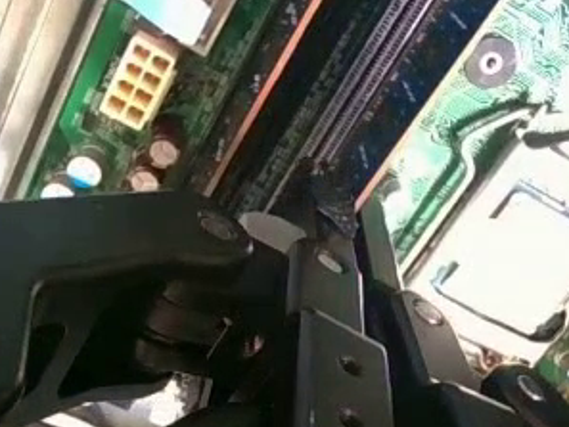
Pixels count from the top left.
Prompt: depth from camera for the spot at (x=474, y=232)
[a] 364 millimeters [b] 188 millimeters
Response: [b] 188 millimeters

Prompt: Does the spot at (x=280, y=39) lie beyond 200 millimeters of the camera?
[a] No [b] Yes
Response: [a] No

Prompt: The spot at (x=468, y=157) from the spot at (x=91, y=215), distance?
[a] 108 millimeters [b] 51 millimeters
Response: [a] 108 millimeters

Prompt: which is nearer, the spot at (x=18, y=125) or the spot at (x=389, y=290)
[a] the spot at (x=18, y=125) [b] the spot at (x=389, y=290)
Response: [b] the spot at (x=389, y=290)

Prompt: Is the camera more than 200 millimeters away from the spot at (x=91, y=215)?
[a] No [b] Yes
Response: [a] No

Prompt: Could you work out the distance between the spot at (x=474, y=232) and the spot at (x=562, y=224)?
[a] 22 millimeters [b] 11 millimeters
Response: [a] 22 millimeters

